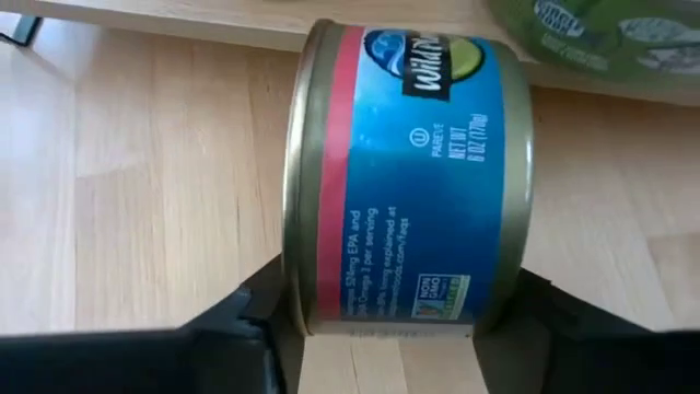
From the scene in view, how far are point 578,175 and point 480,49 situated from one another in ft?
0.275

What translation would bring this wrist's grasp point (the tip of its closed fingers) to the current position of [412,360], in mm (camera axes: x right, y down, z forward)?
(14, 42, 21)

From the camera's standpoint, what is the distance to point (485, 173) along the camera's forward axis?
6.6 centimetres

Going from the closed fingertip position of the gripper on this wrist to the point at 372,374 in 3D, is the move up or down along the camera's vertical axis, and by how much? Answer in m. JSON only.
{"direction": "down", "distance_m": 0.048}

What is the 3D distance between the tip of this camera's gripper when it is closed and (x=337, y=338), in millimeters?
48

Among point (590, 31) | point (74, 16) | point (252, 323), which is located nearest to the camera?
point (252, 323)

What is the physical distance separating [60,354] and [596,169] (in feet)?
0.519

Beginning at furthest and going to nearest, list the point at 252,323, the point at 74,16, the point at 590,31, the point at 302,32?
the point at 74,16 > the point at 302,32 > the point at 590,31 > the point at 252,323

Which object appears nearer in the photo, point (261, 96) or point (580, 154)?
point (580, 154)

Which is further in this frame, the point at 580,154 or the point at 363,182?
the point at 580,154

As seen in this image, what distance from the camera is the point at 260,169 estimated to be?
0.157 m

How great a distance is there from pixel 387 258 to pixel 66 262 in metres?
0.172

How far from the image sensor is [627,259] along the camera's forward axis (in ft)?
0.408

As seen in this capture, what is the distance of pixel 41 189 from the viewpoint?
0.176m

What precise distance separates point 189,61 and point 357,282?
15.6 centimetres

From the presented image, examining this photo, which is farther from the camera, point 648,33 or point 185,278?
point 185,278

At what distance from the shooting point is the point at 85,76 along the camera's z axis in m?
0.186

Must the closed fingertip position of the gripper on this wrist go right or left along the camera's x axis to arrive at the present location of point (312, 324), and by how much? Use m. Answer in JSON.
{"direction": "left", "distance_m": 0.018}

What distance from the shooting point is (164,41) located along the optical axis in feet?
0.592

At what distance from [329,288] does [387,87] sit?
0.138 ft

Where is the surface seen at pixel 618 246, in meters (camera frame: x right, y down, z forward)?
(0.097, 0.018, 0.126)

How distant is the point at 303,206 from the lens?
67 millimetres

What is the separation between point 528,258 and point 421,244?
0.273ft

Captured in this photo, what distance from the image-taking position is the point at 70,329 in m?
0.159

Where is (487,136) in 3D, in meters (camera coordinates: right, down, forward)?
(0.027, -0.012, 0.067)

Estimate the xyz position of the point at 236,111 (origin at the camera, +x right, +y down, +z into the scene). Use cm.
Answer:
(-5.1, -4.0, 16.5)

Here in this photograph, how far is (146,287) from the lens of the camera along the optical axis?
15.6cm
